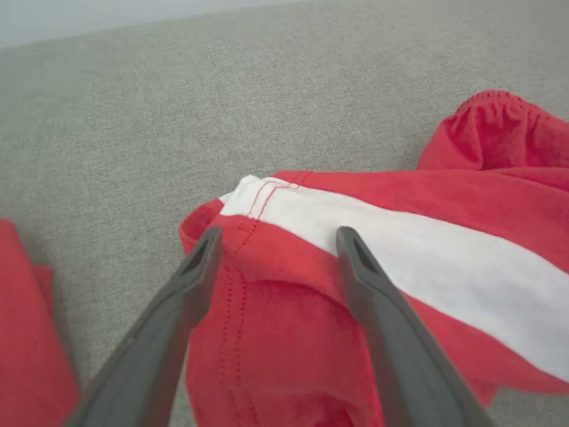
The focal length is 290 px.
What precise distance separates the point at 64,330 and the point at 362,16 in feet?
1.061

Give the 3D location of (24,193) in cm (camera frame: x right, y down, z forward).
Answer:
(-14.6, -1.1, 15.4)

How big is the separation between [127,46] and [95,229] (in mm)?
167

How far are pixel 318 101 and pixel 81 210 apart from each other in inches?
6.31

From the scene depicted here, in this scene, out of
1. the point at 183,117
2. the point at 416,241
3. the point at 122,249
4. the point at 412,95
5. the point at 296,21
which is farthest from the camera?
the point at 296,21

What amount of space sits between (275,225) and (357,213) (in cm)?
3.2

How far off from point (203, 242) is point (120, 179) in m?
0.098

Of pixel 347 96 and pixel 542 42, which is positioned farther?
pixel 542 42

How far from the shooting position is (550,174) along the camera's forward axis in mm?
120

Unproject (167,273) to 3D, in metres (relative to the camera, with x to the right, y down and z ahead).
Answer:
(-0.057, 0.029, 0.140)

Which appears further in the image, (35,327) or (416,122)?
(416,122)

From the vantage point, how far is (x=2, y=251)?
11.2cm

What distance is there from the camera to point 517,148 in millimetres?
145

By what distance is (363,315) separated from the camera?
80 mm

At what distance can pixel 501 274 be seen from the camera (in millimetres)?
102

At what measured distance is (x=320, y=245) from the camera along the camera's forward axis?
0.358ft

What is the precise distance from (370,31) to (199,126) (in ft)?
0.591

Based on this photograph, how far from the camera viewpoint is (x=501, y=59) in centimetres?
24.4

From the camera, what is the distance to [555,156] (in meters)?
0.141

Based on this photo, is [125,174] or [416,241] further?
[125,174]

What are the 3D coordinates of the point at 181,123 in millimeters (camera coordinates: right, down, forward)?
(-66, -58, 182)

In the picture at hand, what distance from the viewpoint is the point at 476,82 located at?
0.733 feet

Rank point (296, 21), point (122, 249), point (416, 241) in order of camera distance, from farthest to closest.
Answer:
point (296, 21), point (122, 249), point (416, 241)
